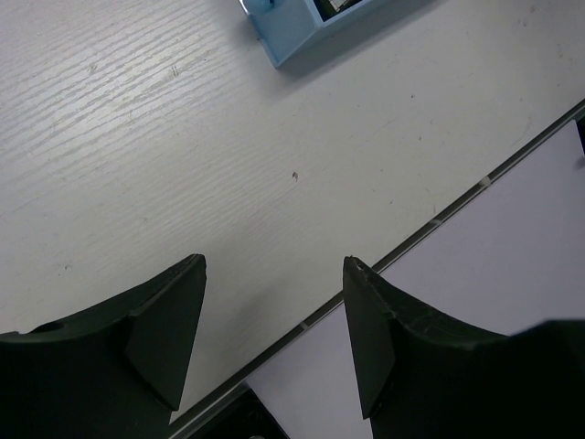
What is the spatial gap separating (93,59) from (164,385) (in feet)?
0.668

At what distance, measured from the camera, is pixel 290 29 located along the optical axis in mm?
210

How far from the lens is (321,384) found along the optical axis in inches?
11.63

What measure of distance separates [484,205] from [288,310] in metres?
0.208

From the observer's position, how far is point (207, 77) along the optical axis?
240 millimetres

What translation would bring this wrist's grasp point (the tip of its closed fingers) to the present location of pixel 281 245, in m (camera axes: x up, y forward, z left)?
(0.000, 0.122, -0.003)

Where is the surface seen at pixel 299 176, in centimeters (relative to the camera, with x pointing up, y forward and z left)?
(3.5, 27.0, -1.0)

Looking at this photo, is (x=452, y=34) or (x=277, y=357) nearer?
(x=277, y=357)

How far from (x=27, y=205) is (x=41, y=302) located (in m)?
0.061

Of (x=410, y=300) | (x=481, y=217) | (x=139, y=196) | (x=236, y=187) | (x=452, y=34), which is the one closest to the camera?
(x=410, y=300)

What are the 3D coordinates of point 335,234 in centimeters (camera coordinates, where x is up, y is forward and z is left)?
(-0.9, 28.6, -3.9)

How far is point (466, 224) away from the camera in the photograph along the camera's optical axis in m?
0.326

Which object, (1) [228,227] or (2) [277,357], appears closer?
(1) [228,227]

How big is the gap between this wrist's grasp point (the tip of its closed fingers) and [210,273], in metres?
0.119

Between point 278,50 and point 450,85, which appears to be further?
point 450,85

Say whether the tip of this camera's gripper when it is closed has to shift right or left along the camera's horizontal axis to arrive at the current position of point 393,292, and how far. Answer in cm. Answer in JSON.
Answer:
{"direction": "right", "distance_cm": 3.6}

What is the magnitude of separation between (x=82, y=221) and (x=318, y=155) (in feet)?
0.553

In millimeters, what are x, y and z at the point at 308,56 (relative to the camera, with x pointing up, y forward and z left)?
(122, 262, -17)

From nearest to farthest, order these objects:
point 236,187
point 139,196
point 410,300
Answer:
point 410,300 → point 139,196 → point 236,187

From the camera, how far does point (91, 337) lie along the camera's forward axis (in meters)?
0.066

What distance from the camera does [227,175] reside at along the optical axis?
0.252 m

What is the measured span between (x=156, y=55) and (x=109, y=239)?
122 millimetres

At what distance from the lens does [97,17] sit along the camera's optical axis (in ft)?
0.706

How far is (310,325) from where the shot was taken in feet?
0.945

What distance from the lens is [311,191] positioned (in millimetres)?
275

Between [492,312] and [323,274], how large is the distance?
0.192 metres

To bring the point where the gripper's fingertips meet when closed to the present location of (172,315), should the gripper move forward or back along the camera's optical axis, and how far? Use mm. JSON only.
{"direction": "back", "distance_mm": 41}
